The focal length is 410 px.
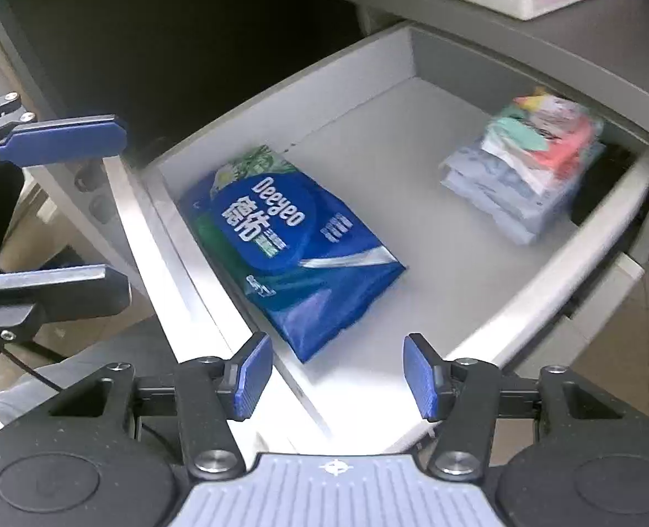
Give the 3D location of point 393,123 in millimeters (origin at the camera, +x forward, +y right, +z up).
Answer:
(420, 74, 151)

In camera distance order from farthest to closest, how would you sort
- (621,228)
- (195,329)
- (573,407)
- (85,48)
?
(85,48)
(621,228)
(195,329)
(573,407)

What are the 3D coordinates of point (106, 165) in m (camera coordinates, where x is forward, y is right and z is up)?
(0.290, -0.176, 0.076)

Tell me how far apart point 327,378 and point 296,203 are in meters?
0.135

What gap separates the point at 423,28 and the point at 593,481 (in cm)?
46.6

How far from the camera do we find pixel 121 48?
1.176 feet

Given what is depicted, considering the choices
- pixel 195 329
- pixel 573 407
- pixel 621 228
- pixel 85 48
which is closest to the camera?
pixel 573 407

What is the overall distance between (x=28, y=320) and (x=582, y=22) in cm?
35.8

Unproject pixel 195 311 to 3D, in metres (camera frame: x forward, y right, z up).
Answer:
(0.248, -0.081, -0.030)

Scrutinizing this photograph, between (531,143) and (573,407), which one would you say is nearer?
(573,407)

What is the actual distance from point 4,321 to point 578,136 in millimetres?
332

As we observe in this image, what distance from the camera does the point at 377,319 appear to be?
301 millimetres

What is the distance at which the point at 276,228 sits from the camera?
1.004 ft

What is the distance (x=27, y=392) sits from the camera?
30.3 centimetres

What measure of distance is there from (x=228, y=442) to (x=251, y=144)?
1.231 ft

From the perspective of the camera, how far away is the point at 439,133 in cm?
39.6

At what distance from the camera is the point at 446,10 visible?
10.66 inches

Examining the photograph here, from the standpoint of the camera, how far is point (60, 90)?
12.18 inches

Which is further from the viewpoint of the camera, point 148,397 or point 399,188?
point 399,188

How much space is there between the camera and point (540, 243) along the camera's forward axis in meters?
0.298

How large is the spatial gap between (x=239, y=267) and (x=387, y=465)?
26.0 cm

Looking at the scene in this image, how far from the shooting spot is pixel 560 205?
11.16 inches

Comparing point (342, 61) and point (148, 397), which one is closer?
point (148, 397)
